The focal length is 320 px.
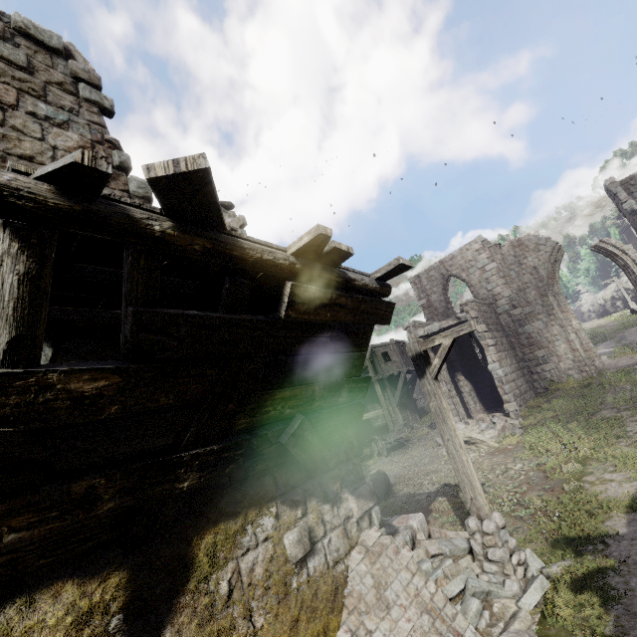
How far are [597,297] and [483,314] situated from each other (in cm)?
5241

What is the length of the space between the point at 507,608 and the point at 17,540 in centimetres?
673

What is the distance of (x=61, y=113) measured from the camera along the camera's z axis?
15.6 ft

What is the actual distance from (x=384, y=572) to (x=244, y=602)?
240cm

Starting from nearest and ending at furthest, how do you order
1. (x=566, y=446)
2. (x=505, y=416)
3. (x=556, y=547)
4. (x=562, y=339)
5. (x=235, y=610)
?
(x=235, y=610), (x=556, y=547), (x=566, y=446), (x=505, y=416), (x=562, y=339)

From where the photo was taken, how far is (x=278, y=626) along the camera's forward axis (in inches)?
154

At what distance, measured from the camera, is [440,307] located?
23750mm

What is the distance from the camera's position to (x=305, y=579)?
4434 millimetres

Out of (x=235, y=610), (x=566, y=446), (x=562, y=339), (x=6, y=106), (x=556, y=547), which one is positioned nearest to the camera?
(x=235, y=610)

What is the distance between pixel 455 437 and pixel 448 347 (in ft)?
5.88

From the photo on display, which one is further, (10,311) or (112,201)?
(112,201)

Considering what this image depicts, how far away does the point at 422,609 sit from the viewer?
4723mm

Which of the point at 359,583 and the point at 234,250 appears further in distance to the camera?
the point at 359,583

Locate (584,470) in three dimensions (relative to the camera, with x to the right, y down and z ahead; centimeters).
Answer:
(732, 417, 876)

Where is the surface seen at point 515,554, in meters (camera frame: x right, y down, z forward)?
(3.51, 4.22, 5.69)

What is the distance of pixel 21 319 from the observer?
2234 millimetres

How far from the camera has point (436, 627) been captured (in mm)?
4582

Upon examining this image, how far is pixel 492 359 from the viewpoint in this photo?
16656 mm

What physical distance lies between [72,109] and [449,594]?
32.7ft

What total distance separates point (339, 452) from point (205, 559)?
290 cm

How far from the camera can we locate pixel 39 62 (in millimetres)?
4871

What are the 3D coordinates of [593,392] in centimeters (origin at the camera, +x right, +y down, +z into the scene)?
(1291, 348, 1494)

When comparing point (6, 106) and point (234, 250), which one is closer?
point (234, 250)
